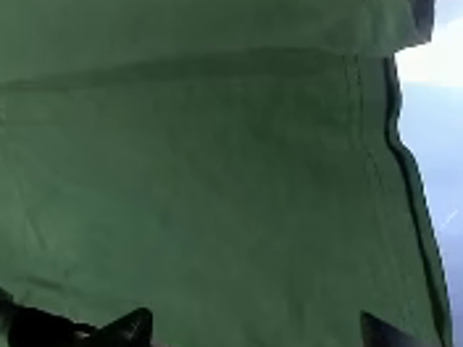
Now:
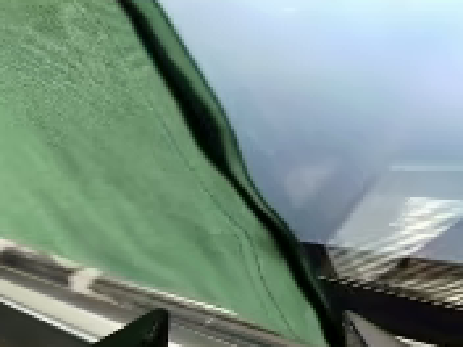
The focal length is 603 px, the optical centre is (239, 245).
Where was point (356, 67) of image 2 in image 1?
out of view
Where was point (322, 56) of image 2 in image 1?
out of view
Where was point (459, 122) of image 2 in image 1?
out of view
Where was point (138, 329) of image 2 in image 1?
on the gripper
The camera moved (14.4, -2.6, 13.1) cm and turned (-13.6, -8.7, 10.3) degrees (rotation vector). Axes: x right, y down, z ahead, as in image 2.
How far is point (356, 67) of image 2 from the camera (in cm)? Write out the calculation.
Same point in image 1: out of view, so can't triangulate
Depth ~ 12.7 cm
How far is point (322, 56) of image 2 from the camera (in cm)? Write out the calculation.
Same point in image 1: out of view, so can't triangulate
Depth ~ 13.1 cm
